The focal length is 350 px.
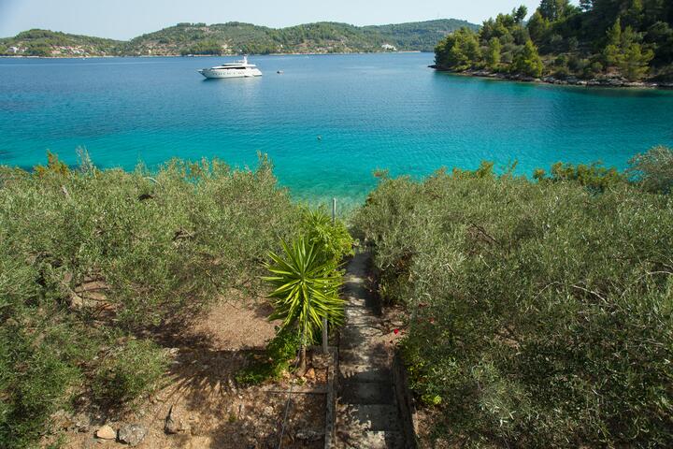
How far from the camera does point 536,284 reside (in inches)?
316

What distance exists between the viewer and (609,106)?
7238cm

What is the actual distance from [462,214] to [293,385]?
950 centimetres

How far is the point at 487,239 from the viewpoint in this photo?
13297mm

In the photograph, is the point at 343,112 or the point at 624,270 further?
the point at 343,112

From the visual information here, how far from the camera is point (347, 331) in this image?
16078mm

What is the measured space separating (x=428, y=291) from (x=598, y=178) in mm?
24460

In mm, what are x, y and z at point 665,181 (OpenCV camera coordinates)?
(19000, -2513, 19953)

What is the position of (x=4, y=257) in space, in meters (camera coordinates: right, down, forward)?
(-9.16, 0.91, 9.51)

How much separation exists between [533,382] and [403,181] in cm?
1484

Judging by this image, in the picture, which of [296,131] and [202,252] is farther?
[296,131]

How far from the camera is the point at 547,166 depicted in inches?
1753

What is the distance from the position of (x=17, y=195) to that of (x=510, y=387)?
653 inches

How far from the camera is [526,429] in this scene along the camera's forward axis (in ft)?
23.5

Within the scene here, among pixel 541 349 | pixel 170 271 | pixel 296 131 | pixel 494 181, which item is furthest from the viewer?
pixel 296 131

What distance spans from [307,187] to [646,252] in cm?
3472

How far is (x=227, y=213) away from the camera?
12.7 meters

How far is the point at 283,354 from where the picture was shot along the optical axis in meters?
13.1

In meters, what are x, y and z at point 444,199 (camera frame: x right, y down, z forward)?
(5.14, -1.18, 16.42)

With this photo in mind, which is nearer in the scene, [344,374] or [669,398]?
[669,398]

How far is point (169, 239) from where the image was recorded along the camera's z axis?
37.4 ft

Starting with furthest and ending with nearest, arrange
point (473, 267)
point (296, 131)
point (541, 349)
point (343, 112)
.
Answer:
1. point (343, 112)
2. point (296, 131)
3. point (473, 267)
4. point (541, 349)

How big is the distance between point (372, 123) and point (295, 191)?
3272 centimetres
